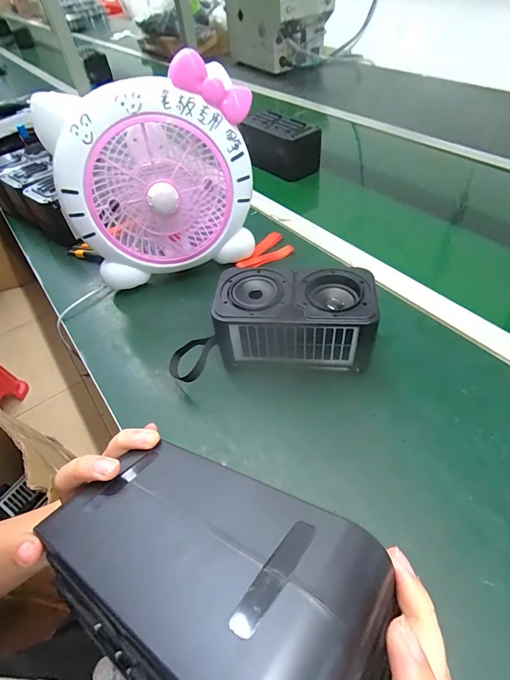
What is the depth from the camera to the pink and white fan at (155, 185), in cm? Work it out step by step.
Opposite edges: (176, 54), (236, 262)
Real size across the line of sight: about 30.9 cm
Size in pixels = sqrt((236 - 176)^2 + (262 - 54)^2) = 216 px
Focal length: about 370 px
Distance from the camera = focal length * real size / size in pixels = 370 * 30.9 / 216 = 52.9 cm
